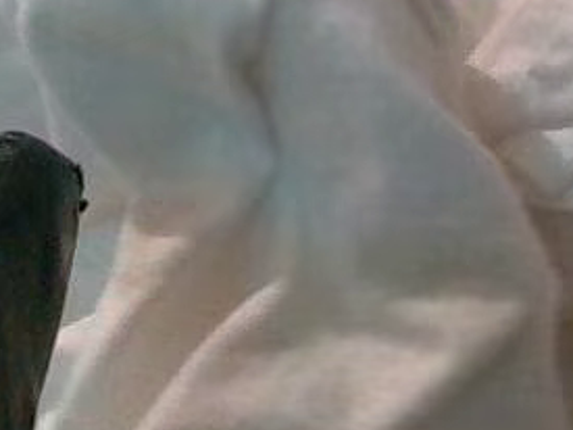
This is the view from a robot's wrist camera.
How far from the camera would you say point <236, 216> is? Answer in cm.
About 12.3 cm

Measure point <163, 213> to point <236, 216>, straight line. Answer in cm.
About 1.3 cm

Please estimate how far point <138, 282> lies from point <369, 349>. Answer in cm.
About 3.9 cm

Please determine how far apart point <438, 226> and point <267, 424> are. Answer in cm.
About 3.5 cm

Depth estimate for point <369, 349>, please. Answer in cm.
About 11.4 cm

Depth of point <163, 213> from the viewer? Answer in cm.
About 12.9 cm

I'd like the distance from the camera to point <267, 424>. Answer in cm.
About 11.6 cm

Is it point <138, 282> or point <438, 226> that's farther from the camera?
Point <138, 282>

